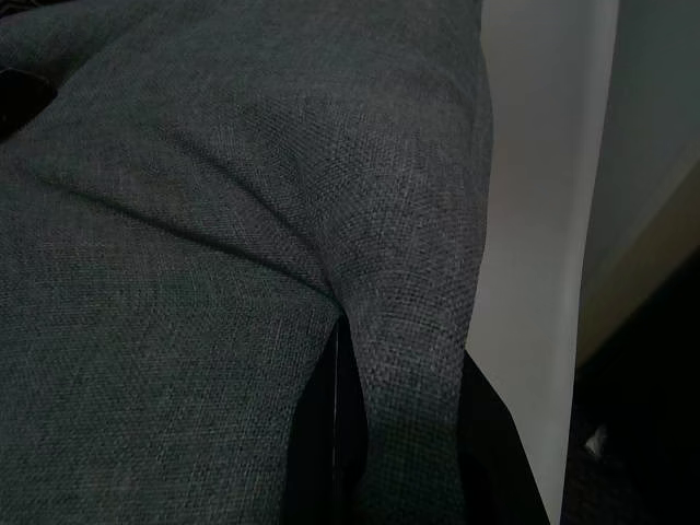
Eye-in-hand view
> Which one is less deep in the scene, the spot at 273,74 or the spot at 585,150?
the spot at 273,74
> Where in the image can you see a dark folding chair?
not visible
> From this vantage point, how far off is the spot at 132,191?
4.6in
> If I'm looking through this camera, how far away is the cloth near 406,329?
2.9in
